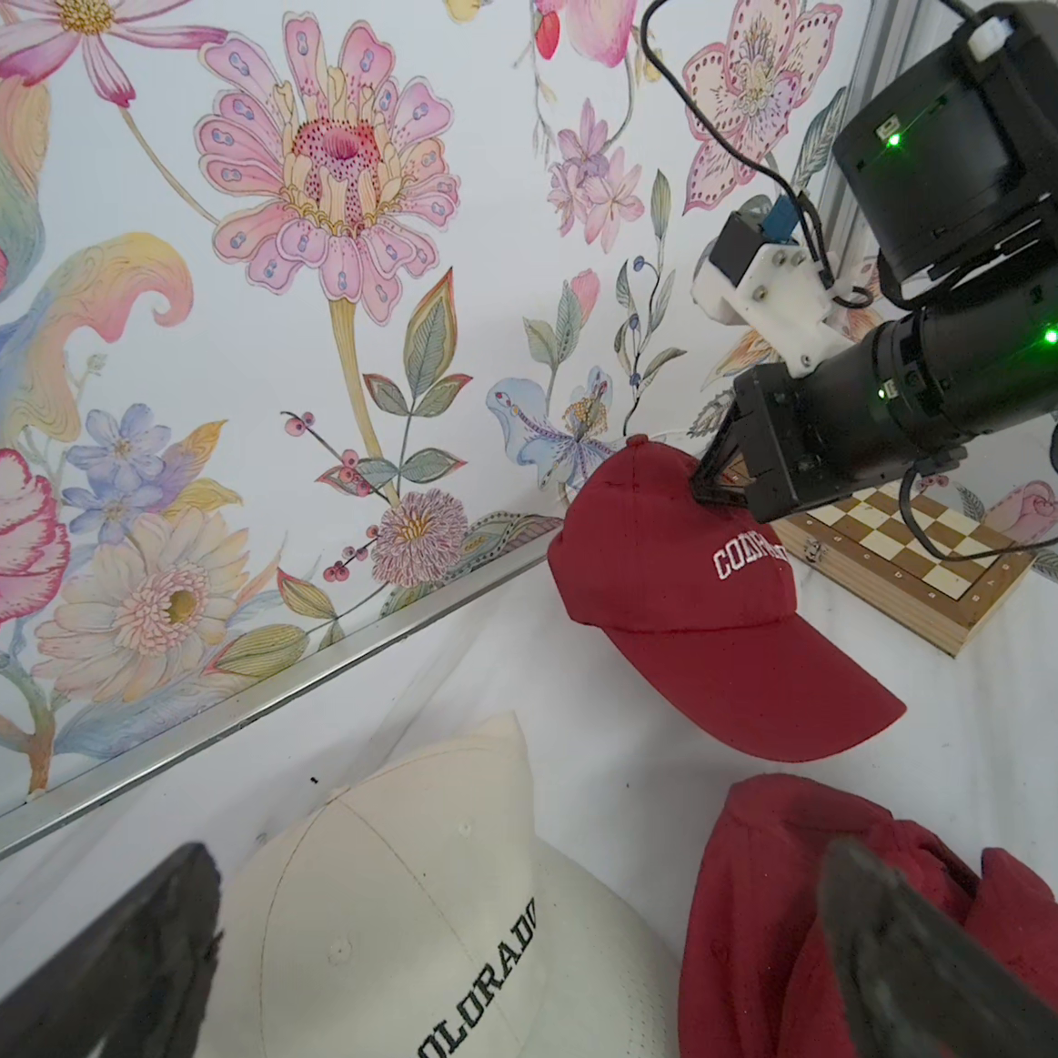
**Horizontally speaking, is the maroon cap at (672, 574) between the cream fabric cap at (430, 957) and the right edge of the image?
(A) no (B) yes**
(B) yes

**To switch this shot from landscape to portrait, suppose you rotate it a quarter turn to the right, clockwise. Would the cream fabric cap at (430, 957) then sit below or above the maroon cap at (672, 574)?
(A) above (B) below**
(A) above

